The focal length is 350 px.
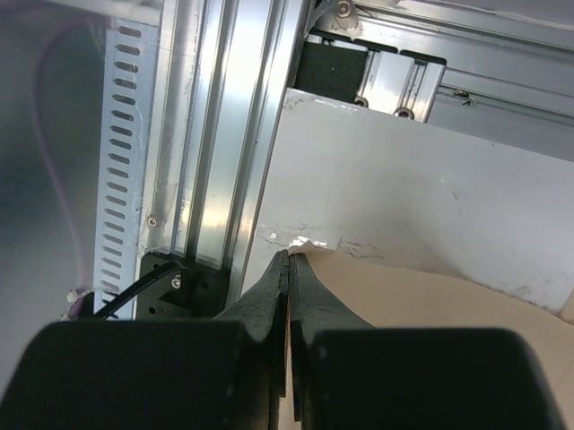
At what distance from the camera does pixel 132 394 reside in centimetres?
3.0

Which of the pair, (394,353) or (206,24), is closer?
(394,353)

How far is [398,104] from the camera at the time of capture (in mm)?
224

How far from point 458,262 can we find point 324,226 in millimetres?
89

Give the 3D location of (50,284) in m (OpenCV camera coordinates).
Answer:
(-0.218, 0.062, 0.314)

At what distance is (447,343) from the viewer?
0.109 feet

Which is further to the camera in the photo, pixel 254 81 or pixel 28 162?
pixel 28 162

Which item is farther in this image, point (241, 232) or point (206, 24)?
point (241, 232)

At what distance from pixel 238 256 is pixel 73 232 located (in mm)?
146

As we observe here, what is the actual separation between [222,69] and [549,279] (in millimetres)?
243

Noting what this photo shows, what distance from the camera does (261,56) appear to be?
8.57 inches

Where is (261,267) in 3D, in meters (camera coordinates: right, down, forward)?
(-0.023, 0.038, 0.260)

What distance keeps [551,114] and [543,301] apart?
11.5cm

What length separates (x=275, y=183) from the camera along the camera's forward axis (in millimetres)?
239

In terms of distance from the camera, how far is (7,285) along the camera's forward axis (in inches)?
12.90

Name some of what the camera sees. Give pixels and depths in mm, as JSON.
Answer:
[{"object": "trouser leg", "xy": [430, 331], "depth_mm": 34}]

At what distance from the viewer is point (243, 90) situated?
226 millimetres

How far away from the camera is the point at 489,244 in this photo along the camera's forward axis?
0.712ft
